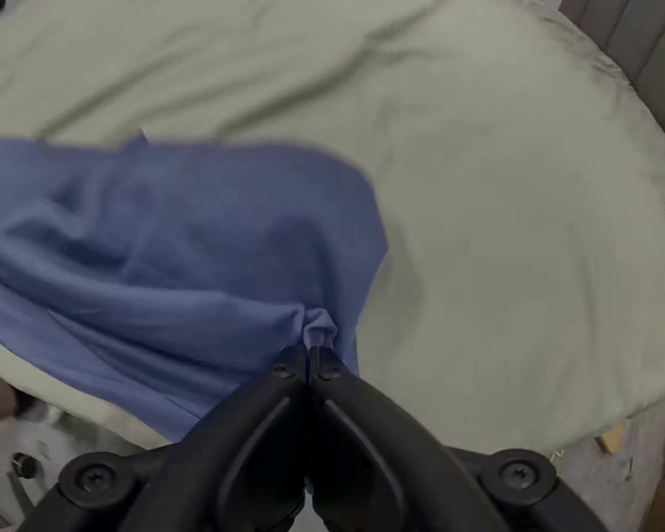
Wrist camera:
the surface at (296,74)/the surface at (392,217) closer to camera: The surface at (392,217)
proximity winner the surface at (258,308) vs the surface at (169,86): The surface at (258,308)
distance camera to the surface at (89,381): 11.5 centimetres
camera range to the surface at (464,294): 17.1 centimetres
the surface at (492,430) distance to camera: 14.7 centimetres
